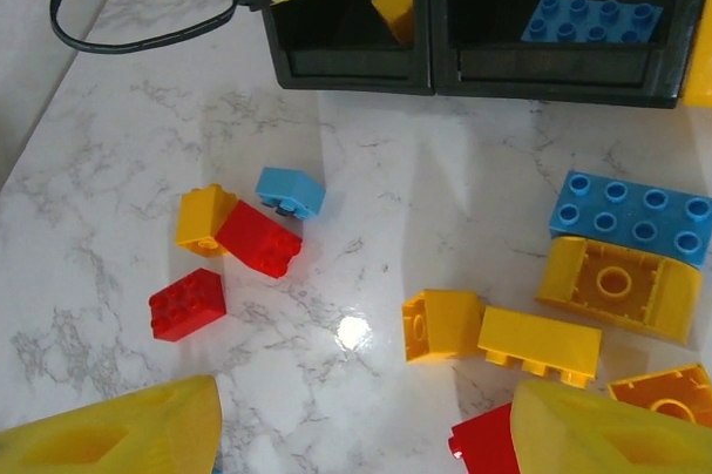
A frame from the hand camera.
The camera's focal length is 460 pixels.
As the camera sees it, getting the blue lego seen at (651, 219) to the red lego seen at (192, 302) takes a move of 238 mm left, 53 mm down and 98 mm forward.
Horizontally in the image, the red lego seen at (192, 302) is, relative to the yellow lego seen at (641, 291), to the left.
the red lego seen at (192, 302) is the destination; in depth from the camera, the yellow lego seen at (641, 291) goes farther
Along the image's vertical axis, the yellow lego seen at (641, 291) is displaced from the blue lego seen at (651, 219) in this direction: down.
